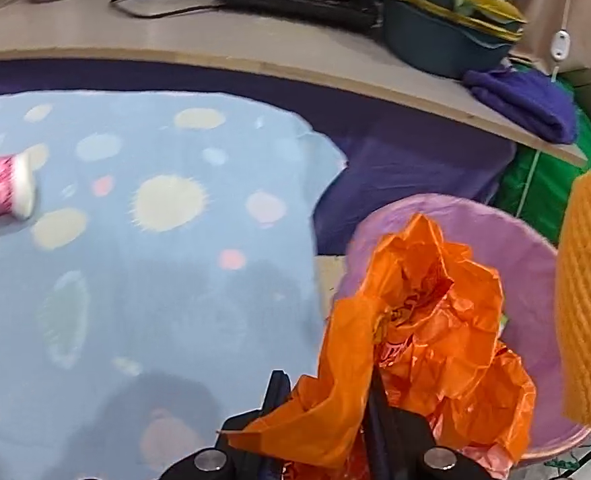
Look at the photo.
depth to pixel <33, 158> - 340 mm
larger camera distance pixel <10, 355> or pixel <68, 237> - pixel <68, 237>
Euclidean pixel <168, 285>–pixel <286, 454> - 219 mm
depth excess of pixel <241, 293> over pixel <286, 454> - 211 mm
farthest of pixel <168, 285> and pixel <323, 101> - pixel <323, 101>
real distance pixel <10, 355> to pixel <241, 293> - 169 mm
